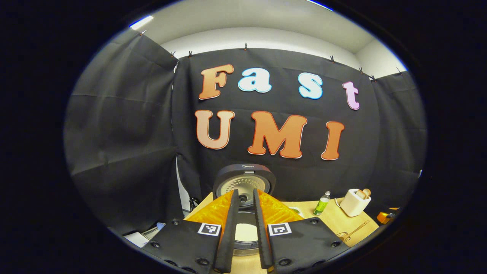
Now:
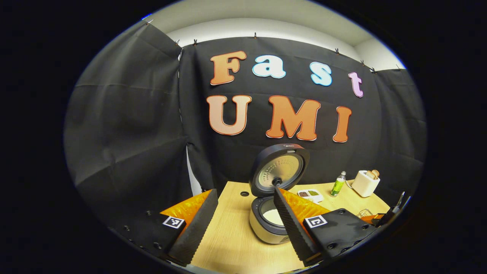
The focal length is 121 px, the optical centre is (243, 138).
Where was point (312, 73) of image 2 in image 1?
[300, 85]
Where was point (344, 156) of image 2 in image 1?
[335, 174]
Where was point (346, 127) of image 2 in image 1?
[338, 144]
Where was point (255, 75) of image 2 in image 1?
[240, 90]
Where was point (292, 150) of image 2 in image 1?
[250, 171]
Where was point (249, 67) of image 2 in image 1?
[235, 82]
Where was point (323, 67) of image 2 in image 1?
[314, 78]
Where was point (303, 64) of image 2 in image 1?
[291, 75]
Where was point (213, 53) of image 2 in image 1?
[204, 67]
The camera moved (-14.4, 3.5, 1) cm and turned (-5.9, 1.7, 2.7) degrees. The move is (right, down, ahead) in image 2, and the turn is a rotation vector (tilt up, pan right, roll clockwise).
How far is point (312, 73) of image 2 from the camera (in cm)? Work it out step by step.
Same point in image 1: (300, 85)
Lens distortion: too large to triangulate
Estimated depth: about 66.3 cm
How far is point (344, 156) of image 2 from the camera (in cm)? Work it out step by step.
Same point in image 1: (335, 174)
Lens distortion: too large to triangulate
Estimated depth: about 73.6 cm
